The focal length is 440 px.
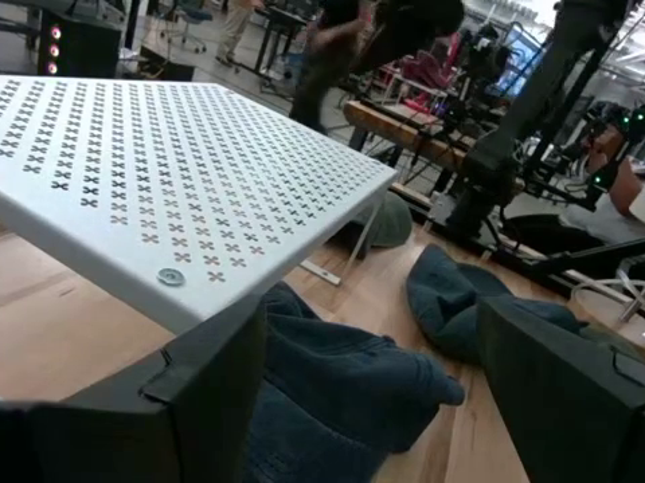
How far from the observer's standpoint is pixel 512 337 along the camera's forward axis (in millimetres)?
86

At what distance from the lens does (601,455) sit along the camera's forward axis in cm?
6.2

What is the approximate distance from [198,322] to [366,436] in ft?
0.575

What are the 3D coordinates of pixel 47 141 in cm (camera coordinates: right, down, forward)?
(-12.8, -4.7, 20.4)

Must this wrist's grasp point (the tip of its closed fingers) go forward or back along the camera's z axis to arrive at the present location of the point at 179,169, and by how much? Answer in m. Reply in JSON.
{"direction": "forward", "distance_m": 0.115}

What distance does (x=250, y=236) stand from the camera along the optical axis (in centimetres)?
18.9

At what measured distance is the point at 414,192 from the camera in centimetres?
80.4

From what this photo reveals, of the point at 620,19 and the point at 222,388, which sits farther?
the point at 620,19

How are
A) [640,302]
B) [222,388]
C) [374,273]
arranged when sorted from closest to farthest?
1. [222,388]
2. [374,273]
3. [640,302]

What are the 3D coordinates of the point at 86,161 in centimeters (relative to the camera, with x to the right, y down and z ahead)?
(-10.7, -3.6, 19.9)

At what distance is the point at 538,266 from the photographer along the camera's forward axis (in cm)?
77.0

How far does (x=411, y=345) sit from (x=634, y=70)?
13.025 ft

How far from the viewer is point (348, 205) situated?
0.855 ft

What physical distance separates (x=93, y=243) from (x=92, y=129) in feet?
0.346

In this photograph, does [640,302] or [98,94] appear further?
[640,302]

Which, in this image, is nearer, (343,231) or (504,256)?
(343,231)

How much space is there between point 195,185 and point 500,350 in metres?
0.168

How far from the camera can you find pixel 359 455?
26.2cm

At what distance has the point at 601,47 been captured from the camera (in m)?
0.618

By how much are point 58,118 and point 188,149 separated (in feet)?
0.215

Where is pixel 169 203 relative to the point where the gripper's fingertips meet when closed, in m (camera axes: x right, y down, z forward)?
(-0.079, -0.037, 0.083)

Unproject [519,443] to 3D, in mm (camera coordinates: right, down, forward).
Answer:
(39, 40, 85)

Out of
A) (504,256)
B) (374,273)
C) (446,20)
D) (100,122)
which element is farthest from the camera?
(504,256)

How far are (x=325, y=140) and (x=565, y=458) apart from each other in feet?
1.083

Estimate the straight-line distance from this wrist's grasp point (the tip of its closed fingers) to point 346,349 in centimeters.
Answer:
20.0

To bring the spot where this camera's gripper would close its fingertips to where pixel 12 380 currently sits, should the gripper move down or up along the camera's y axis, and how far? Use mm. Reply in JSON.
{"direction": "down", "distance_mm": 62}

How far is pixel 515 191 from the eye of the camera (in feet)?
2.332
